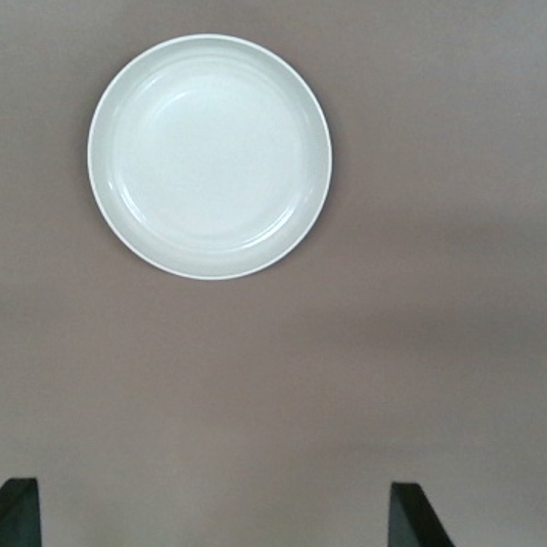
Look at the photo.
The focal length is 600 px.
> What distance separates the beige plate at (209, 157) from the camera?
50.0 cm
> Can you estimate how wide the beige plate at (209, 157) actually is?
19.8 cm
